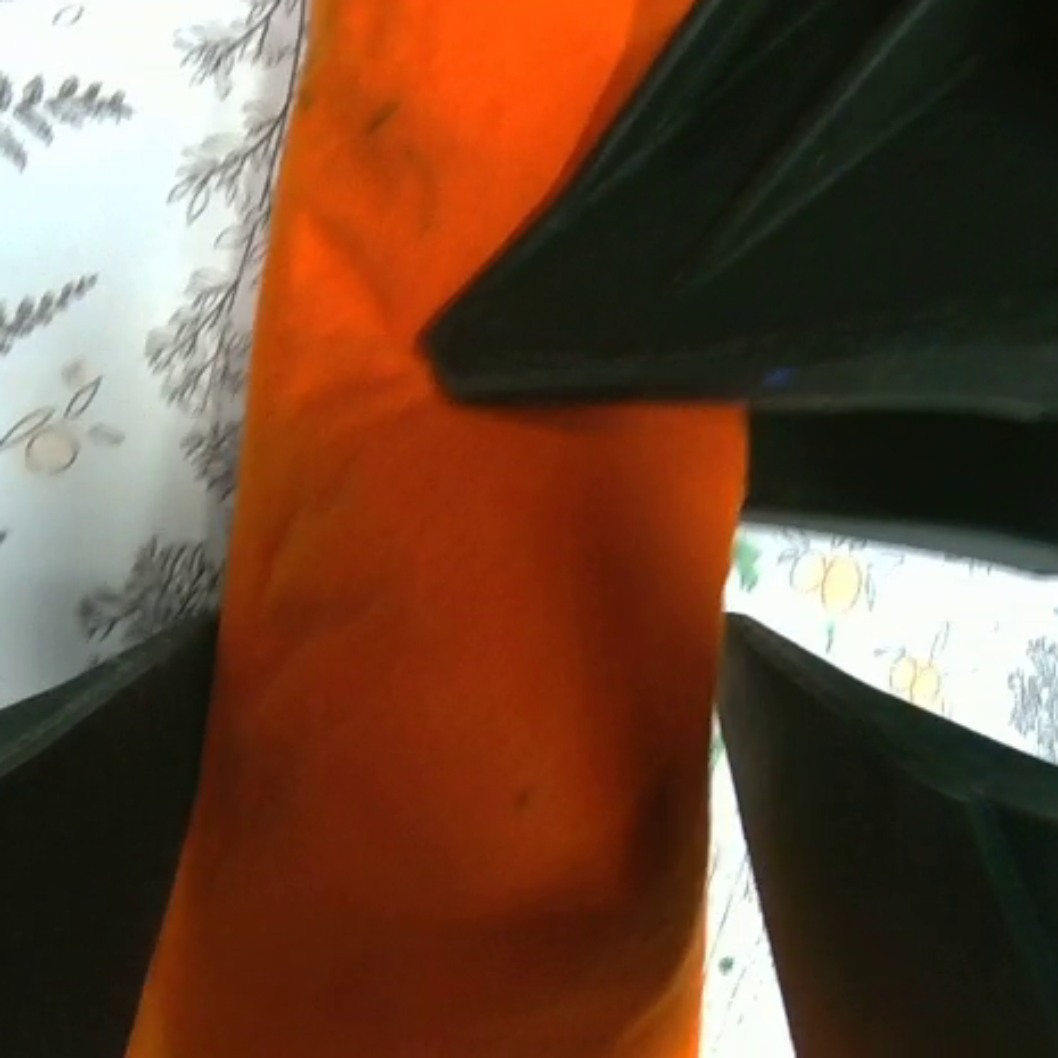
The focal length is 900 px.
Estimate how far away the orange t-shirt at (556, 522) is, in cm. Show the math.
Physical span: about 7.0 cm
Endpoints: (240, 497), (732, 537)
Span in the image = sqrt((732 - 240)^2 + (537 - 497)^2) = 494 px
Distance = focal length * physical span / span in the image = 900 * 7.0 / 494 = 12.8 cm
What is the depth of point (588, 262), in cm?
11.0
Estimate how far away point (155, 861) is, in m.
0.120
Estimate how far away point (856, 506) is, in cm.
12.4
